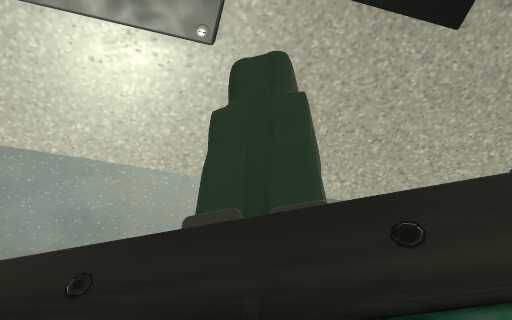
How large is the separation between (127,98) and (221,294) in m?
0.356

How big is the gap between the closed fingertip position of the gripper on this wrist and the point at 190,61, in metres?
0.237

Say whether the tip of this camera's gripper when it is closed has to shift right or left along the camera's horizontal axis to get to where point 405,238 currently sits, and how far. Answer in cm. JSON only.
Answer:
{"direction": "right", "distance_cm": 1.7}

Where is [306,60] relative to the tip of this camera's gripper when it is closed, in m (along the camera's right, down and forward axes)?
(0.042, -0.060, 0.230)

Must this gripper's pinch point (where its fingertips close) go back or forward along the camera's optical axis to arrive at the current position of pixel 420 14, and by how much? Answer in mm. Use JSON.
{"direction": "forward", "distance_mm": 152}

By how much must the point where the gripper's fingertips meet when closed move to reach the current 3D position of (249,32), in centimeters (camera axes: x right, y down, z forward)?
(-0.9, -7.9, 21.0)

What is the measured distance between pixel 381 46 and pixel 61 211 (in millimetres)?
1610

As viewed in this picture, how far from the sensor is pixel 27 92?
377mm

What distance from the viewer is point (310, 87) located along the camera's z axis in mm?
397

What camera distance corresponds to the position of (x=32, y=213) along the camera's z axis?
5.530 ft

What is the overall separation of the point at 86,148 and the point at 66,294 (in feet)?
1.245

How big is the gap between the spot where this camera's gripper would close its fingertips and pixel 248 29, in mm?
224

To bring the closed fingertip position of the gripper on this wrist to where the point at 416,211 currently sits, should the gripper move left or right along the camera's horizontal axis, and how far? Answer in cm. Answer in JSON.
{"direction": "right", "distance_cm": 2.0}

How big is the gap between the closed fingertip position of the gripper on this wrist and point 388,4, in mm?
188

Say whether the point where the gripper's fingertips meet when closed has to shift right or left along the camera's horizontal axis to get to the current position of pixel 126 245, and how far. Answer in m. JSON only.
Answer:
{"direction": "left", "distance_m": 0.025}

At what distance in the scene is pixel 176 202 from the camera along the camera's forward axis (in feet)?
5.616

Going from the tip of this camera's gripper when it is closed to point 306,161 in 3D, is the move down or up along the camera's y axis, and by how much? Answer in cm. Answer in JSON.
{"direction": "down", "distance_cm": 2.8}

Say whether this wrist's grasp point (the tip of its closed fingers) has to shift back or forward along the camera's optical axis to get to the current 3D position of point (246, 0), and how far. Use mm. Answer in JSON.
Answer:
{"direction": "forward", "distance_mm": 193}

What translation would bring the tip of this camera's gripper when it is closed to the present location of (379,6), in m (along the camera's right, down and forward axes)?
(0.082, -0.078, 0.146)

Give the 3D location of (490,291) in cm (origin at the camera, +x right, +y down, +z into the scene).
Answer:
(2.7, 1.5, 5.0)
